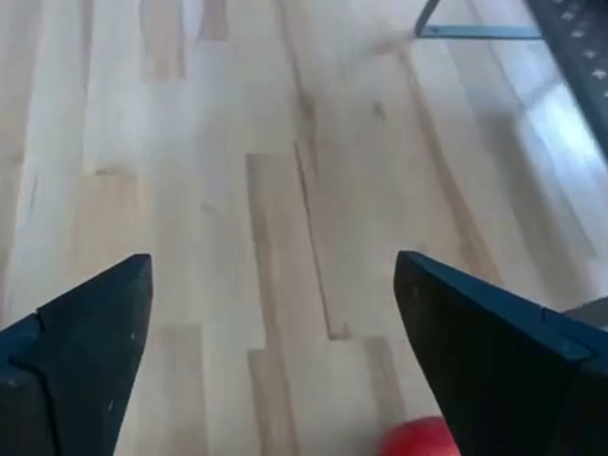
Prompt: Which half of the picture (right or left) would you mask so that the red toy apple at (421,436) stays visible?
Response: left

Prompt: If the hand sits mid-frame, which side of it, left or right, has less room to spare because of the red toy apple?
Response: right

